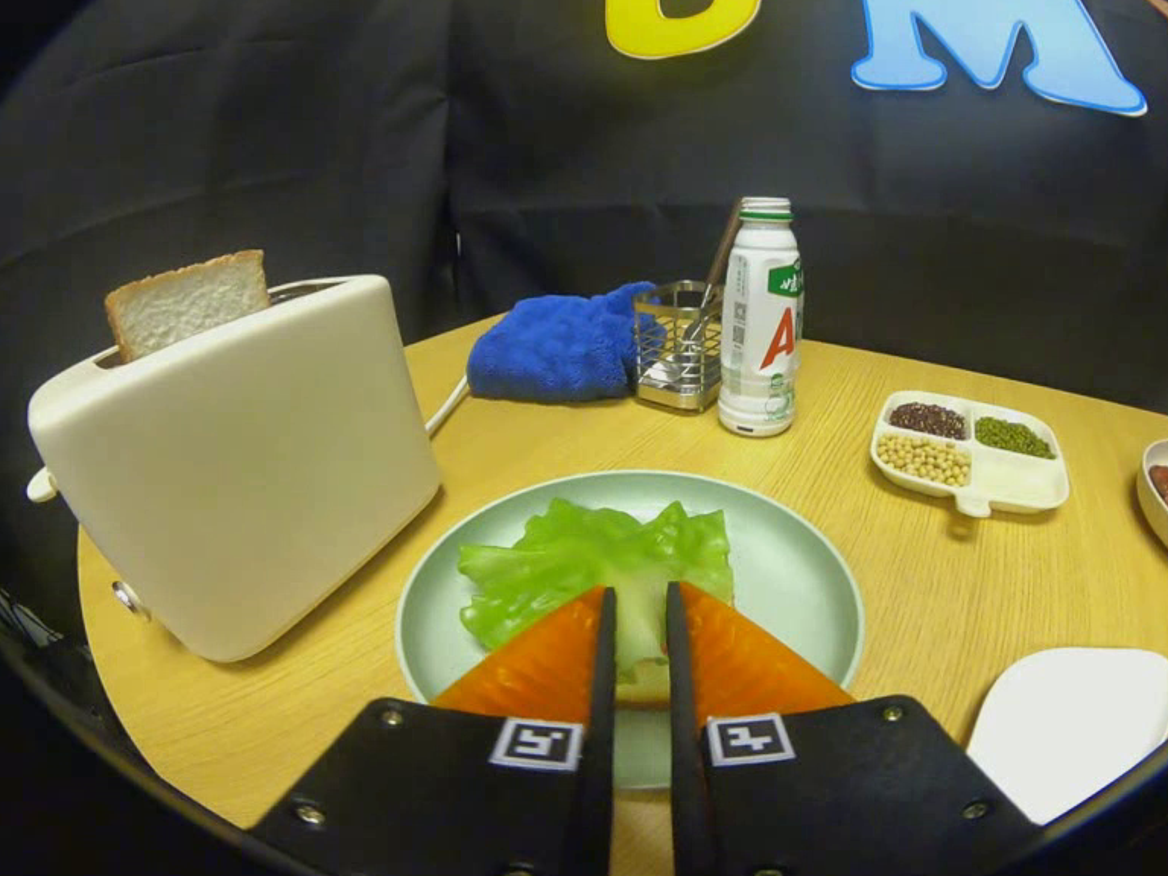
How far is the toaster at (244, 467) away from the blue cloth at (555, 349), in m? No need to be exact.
Approx. 0.31 m
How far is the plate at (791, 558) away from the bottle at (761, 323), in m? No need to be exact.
Approx. 0.19 m
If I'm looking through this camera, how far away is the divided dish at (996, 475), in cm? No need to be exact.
Approx. 28 cm
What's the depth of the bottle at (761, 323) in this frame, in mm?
Approx. 343 mm
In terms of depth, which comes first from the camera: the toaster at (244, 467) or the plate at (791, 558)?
The toaster
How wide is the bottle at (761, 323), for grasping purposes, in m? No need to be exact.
Approx. 0.06 m
